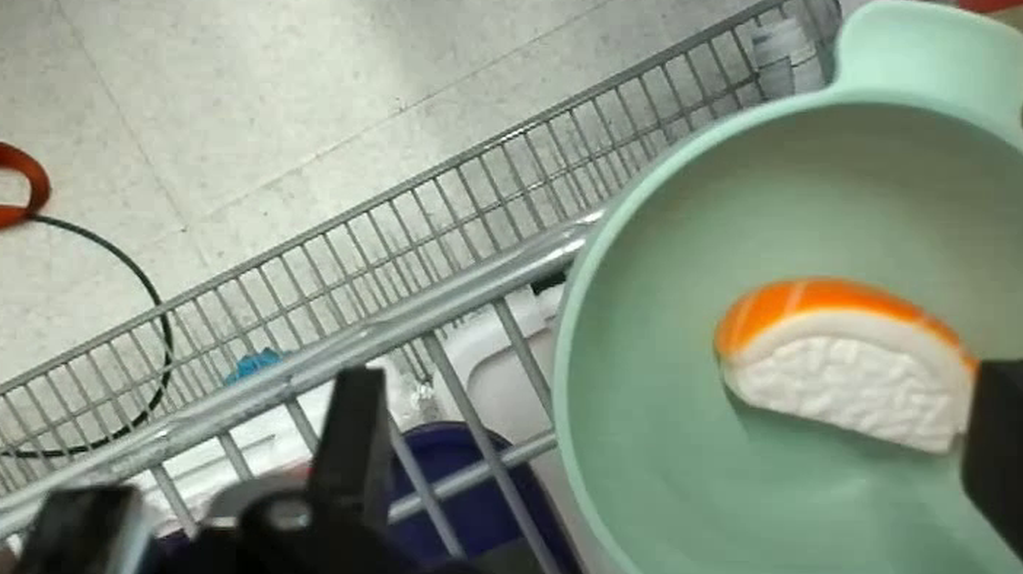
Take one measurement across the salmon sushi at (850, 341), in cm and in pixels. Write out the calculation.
Real size ~ 3.3 cm
Edges: (829, 425), (865, 285)
Size in the image = sqrt((865 - 829)**2 + (425 - 285)**2) = 145 px
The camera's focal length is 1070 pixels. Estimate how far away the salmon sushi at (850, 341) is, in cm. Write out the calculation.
Depth = focal length * real size / size in the image = 1070 * 3.3 / 145 = 24.4 cm
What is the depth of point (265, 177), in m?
0.965
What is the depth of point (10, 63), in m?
0.948
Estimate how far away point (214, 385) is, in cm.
99.1
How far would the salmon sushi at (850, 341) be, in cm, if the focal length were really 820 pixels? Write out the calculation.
Depth = focal length * real size / size in the image = 820 * 3.3 / 145 = 18.7 cm
